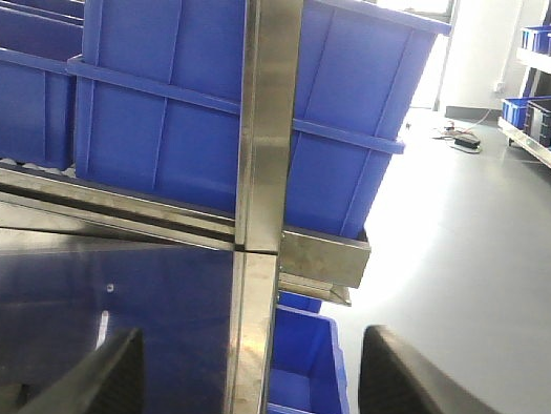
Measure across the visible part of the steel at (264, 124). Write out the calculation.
True span ≈ 6.2 cm
Opposite edges: (241, 123), (291, 126)
Span in the image = √((291 − 241)² + (126 − 123)²) = 50 px
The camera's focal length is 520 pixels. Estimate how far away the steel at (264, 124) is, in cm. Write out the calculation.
Distance from the camera = focal length × true span ÷ span in the image = 520 × 6.2 ÷ 50 = 64.5 cm
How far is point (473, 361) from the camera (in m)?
1.943
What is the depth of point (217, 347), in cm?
52.6
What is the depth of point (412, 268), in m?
2.563
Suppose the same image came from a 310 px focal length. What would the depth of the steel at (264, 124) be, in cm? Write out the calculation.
Distance from the camera = focal length × true span ÷ span in the image = 310 × 6.2 ÷ 50 = 38.4 cm
